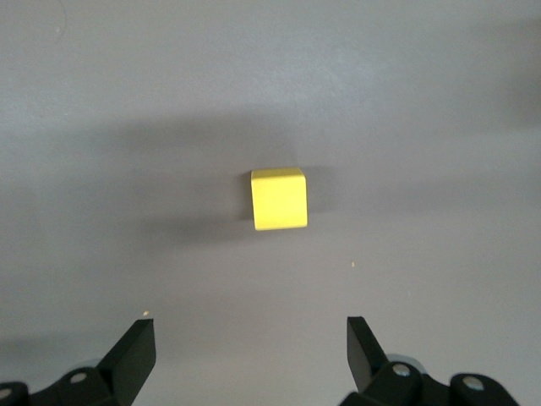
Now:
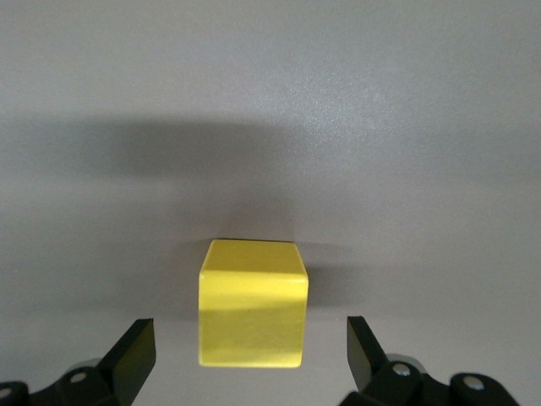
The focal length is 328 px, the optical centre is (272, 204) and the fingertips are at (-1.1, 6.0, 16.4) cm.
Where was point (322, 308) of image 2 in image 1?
[319, 212]
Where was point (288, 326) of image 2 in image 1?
[298, 201]
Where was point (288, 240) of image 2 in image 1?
[294, 166]
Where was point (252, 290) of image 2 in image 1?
[278, 185]
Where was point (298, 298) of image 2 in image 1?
[301, 186]
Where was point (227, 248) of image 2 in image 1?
[261, 171]
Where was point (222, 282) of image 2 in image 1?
[262, 183]
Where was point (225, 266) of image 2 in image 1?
[262, 176]
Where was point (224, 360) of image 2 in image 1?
[268, 225]
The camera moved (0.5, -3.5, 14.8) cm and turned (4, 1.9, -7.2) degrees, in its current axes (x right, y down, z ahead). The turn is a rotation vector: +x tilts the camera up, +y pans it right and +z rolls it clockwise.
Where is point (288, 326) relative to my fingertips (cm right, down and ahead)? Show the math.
Same point in image 1: (298, 201)
Lens distortion: small
Without the rotation = (298, 201) rotated by (-4, -1.9, 7.2) degrees = (286, 226)
Parallax in y = 226 - 326 = -100 px
Pixels from centre = 226 - 204 = 22 px
Depth = (focal length · move down - pixels from centre · move ahead) / parallax = (328 · (-3.5) - 22 · 14.8) / (-100) = (-1148 - 325.6) / (-100) = -1473.6 / (-100) = 14.7 cm
Right of the camera = (x - centre x) · depth / focal length = (288 - 272) · 14.7 / 328 = 0.7 cm
Down from the camera = (y - centre y) · depth / focal length = (326 - 204) · 14.7 / 328 = 5.5 cm
Offset = (right, down, depth) - fingertips = (0.7, 5.5, 14.7) - (-1.1, 6.0, 16.4) = (1.8, -0.5, -1.7) cm
Would closing now pinch that exact spot? yes
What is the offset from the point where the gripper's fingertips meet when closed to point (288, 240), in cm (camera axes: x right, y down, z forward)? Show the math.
Same point in image 1: (294, 166)
Lens distortion: small
Without the rotation = (294, 166) rotated by (-4, -1.9, 7.2) degrees = (286, 191)
Parallax in y = 191 - 240 = -49 px
Pixels from centre = 191 - 204 = -13 px
Depth = (focal length · move down - pixels from centre · move ahead) / parallax = (328 · (-3.5) - (-13) · 14.8) / (-49) = (-1148 - (-192.4)) / (-49) = -955.6 / (-49) = 19.5 cm
Right of the camera = (x - centre x) · depth / focal length = (288 - 272) · 19.5 / 328 = 1.0 cm
Down from the camera = (y - centre y) · depth / focal length = (240 - 204) · 19.5 / 328 = 2.1 cm
Offset = (right, down, depth) - fingertips = (1.0, 2.1, 19.5) - (-1.1, 6.0, 16.4) = (2.1, -3.9, 3.1) cm
Would closing now pinch that exact spot? no
